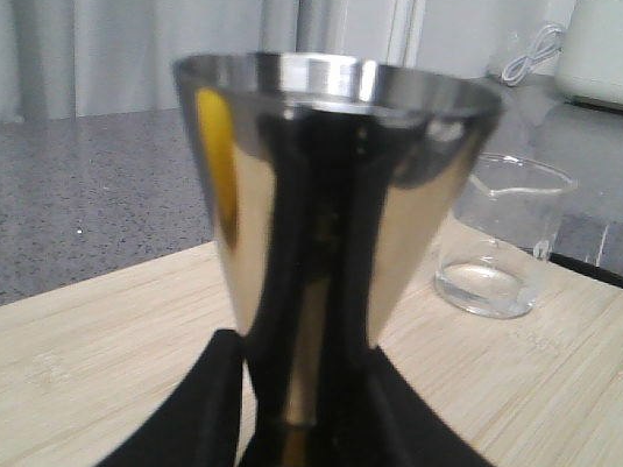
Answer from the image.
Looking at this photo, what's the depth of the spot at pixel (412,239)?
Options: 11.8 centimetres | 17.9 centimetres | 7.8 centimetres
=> 7.8 centimetres
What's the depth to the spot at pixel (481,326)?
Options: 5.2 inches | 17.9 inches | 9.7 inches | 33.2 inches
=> 9.7 inches
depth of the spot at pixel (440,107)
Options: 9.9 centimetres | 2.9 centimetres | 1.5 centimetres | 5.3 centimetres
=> 9.9 centimetres
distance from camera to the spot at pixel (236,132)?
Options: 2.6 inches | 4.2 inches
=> 2.6 inches
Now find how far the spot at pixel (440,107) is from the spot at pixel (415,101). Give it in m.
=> 0.006 metres.
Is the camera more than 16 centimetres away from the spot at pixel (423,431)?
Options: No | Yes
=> No
